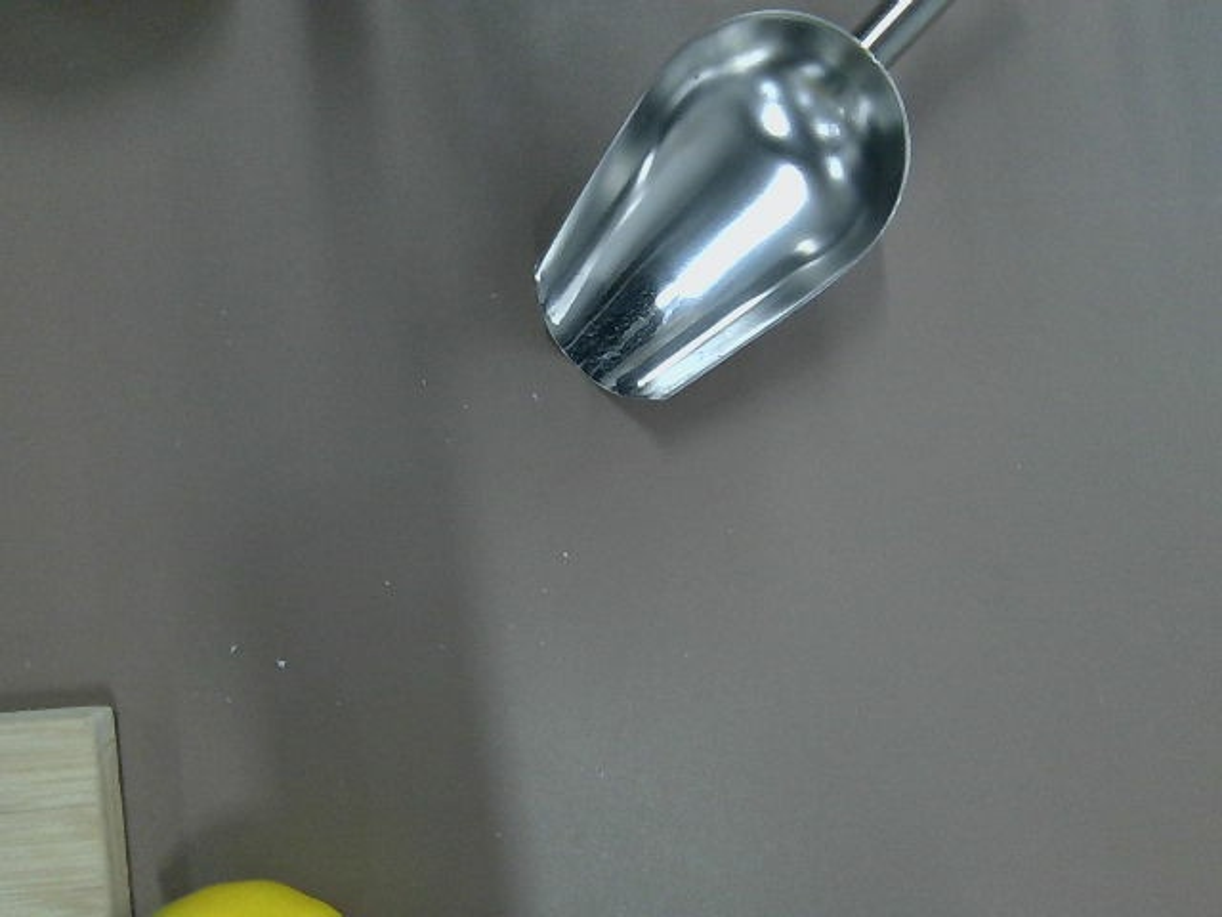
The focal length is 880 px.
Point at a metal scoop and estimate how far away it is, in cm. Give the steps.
Pixel: (753, 176)
Endpoints: (642, 101), (861, 254)
Size in the image = sqrt((861 - 642)^2 + (254 - 101)^2) = 267 px
Actual size: about 9.6 cm
Distance from the camera = focal length * actual size / size in the image = 880 * 9.6 / 267 = 31.6 cm
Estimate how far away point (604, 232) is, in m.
0.325
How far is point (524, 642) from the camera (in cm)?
34.6
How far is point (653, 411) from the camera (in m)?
0.348
